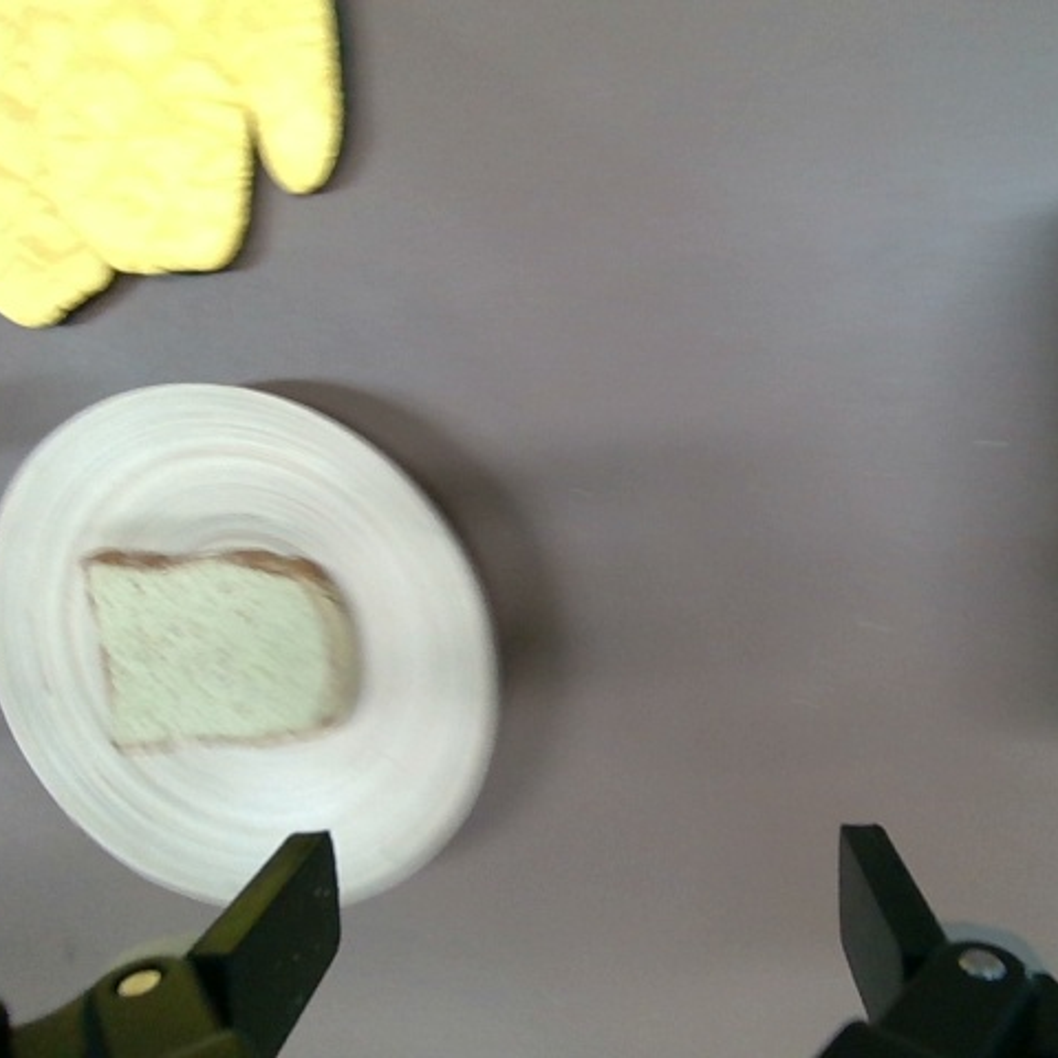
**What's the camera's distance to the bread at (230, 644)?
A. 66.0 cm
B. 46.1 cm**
B

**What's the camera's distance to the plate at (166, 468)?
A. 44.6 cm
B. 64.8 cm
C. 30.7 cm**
A

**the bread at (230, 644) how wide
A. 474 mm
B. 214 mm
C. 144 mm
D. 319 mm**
C

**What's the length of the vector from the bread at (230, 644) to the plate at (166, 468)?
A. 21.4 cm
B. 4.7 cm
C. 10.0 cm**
C

